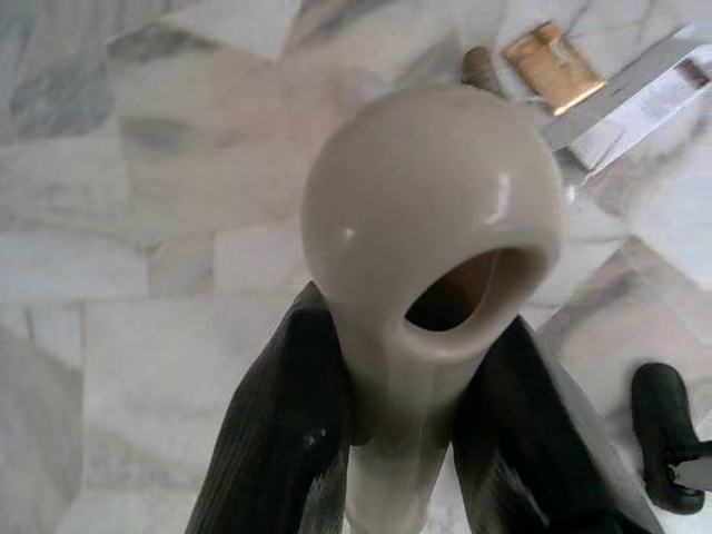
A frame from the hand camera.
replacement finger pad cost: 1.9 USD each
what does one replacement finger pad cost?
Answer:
One replacement finger pad costs 1.9 USD.
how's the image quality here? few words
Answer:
Soft and slightly grainy, adequately lit
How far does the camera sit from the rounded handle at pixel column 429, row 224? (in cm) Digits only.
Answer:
6.2
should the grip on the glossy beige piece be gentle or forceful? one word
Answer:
Gentle
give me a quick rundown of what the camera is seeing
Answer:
Two dark gripper fingers are on either side of a glossy beige piece with a rounded top and an oval opening. Below is a pale marble-patterned surface in grey, white and pinkish tones. A shiny gold-brown item and a grey bar-like object are at the upper right, with a black rounded object at the lower right.
